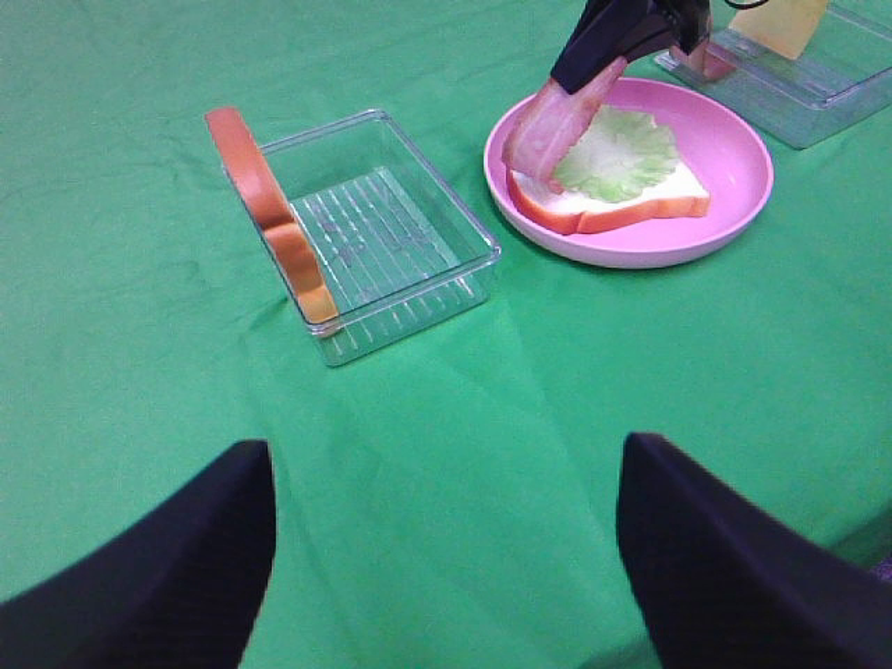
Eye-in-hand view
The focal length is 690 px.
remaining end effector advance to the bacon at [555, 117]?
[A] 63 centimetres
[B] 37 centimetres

[B]

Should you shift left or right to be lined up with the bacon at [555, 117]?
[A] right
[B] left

[A]

